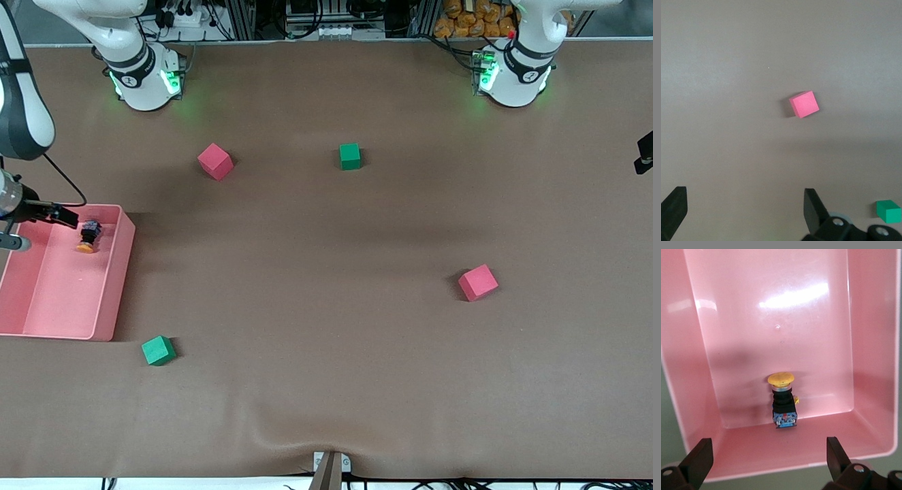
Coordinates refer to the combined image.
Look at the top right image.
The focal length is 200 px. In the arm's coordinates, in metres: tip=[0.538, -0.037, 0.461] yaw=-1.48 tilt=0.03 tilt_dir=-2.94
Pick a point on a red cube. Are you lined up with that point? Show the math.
Red cube: pixel (804, 104)
Where the gripper would land: (754, 126)
Offset right in the picture: about 0.142 m
Offset up in the picture: about 0.068 m
Picture right, in the arm's axes = (cos(yaw), sin(yaw)) = (cos(-1.48), sin(-1.48)) = (0.091, -0.996)
Picture up, in the arm's axes = (-sin(yaw), cos(yaw)) = (0.996, 0.091)
Move = offset right * picture right + offset up * picture up = 0.142 * (0.091, -0.996) + 0.068 * (0.996, 0.091) = (0.081, -0.135) m
Target = tip + move = (0.538, -0.037) + (0.081, -0.135) = (0.619, -0.172) m
Distance to move = sqrt(0.081^2 + (-0.135)^2) = 0.157 m
Lined up (within 0.02 m)? 0.157 >= 0.02, so no
